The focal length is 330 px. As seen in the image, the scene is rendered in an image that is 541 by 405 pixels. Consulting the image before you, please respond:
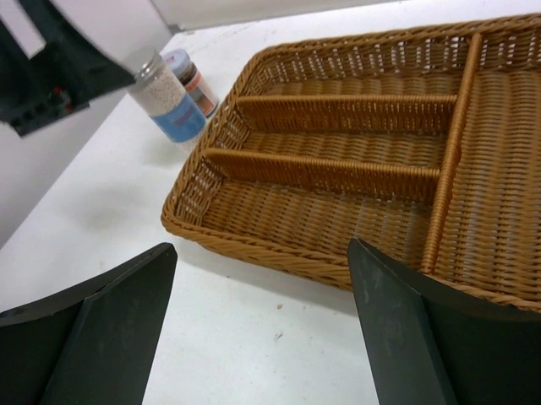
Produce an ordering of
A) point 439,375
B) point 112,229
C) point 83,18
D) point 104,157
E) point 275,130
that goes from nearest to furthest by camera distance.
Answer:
point 439,375 < point 275,130 < point 112,229 < point 104,157 < point 83,18

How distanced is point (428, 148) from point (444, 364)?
312mm

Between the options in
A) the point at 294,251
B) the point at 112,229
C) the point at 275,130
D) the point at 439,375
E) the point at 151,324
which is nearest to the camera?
the point at 439,375

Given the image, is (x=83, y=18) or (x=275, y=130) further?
(x=83, y=18)

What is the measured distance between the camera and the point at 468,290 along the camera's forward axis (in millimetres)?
207

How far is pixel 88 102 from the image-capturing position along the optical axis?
11.57 inches

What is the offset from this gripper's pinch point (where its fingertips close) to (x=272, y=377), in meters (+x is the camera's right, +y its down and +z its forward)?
(0.005, 0.129, 0.135)

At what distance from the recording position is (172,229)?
1.112 feet

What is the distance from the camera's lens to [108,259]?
0.446 m

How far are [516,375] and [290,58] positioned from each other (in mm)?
455

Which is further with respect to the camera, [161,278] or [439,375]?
[161,278]

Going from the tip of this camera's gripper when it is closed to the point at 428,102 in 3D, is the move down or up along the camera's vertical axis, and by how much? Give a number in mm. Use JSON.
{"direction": "up", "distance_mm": 116}

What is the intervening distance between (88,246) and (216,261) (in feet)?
0.751

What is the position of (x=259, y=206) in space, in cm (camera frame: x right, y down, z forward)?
(-1.4, 0.1, 38.1)

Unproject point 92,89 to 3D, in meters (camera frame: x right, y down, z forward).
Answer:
(-0.156, -0.101, 0.286)

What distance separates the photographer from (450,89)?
1.191 feet

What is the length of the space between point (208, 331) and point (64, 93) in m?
0.255

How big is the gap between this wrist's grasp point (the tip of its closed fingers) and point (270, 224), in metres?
0.213

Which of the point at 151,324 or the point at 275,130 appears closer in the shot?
the point at 151,324

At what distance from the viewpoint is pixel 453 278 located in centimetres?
26.3

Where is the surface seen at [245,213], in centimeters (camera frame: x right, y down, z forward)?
(-3.0, 1.0, 38.3)

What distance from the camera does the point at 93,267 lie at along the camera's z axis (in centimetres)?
44.9

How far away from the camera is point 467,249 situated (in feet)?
0.886

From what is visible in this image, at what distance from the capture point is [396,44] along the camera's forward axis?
1.223 feet

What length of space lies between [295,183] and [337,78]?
17.7 centimetres

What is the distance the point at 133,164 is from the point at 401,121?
41.8cm

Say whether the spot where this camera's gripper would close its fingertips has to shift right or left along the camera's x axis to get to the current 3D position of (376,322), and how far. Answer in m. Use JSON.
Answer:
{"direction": "right", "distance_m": 0.039}
